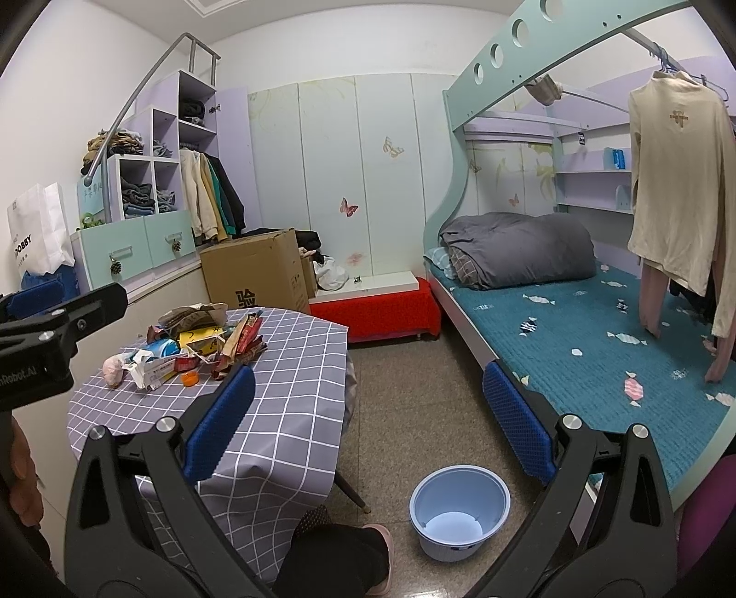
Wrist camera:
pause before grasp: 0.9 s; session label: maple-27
How far off is the pale blue bin located at (460, 511) from whoever took this picture? -> 0.65 meters
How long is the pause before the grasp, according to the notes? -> 0.9 s
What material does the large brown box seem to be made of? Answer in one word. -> Cardboard
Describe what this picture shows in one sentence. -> A small bedroom with a teal-covered bed, a cluttered table, open shelves of clothes and a bucket on the floor, seen past black and blue gripper jaws.
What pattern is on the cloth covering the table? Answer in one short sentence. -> It has a grid of white lines on a grey background.
